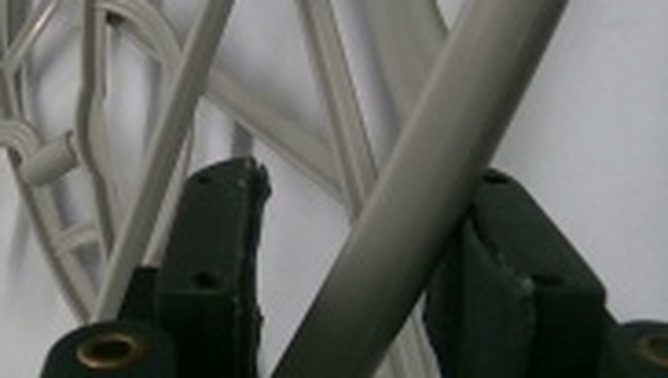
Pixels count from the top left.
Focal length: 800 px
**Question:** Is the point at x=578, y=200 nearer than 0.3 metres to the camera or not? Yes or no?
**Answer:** Yes

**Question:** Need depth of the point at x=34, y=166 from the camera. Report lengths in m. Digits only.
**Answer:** 0.307

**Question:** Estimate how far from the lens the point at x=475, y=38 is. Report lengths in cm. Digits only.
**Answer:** 8.6

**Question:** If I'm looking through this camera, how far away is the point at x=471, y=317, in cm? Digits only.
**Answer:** 8.9

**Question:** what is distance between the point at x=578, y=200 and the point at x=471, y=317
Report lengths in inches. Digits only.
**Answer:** 4.9

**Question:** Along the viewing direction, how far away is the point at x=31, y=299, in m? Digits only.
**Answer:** 0.326

